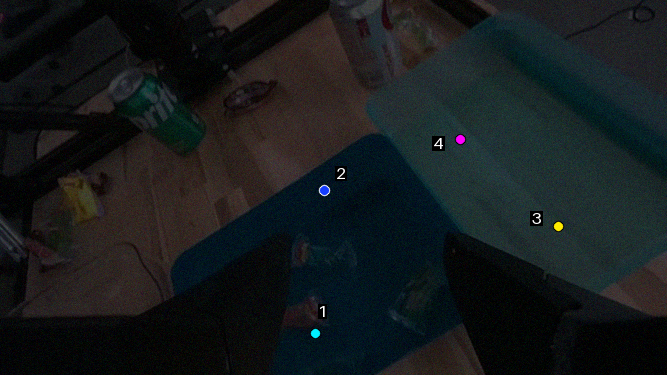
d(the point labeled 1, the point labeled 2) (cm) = 14.4
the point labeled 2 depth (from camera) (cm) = 36.1
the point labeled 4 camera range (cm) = 37.5
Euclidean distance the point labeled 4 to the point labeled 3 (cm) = 13.1
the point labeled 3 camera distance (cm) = 30.4
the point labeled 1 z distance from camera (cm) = 33.0
